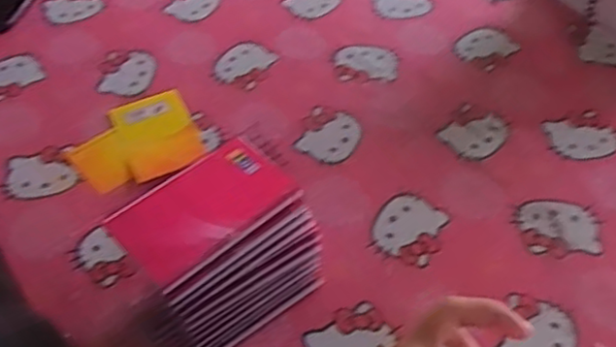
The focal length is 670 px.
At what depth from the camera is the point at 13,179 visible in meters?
0.75

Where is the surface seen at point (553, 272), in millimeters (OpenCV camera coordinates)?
(240, 97, 641)

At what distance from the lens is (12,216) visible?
2.397 feet

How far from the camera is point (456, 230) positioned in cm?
68.0

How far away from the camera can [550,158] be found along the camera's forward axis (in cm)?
73.4

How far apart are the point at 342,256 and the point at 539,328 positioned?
0.651ft

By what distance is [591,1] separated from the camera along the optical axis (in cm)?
86.5

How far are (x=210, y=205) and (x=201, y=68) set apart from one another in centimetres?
37.2

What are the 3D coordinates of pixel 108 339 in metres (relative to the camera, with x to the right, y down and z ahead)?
(-0.172, 0.143, 0.594)

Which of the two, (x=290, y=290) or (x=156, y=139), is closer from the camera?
(x=290, y=290)

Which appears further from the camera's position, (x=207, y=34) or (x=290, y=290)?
(x=207, y=34)

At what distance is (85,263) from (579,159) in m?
0.54

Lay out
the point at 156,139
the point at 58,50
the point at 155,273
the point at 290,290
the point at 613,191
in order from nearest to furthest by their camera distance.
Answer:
the point at 155,273
the point at 290,290
the point at 613,191
the point at 156,139
the point at 58,50

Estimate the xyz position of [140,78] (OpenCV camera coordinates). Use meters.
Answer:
(-0.210, -0.120, 0.857)

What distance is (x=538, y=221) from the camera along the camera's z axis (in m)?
0.68

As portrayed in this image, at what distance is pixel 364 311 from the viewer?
628 millimetres

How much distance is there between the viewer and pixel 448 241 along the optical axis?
671 mm

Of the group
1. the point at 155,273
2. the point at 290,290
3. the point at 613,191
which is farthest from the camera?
the point at 613,191

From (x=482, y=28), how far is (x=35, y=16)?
0.61m

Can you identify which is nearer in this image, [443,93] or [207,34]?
[443,93]

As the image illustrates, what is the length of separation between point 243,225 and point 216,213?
2.4cm

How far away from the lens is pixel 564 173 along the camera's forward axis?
0.72 meters

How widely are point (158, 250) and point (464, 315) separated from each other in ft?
0.81
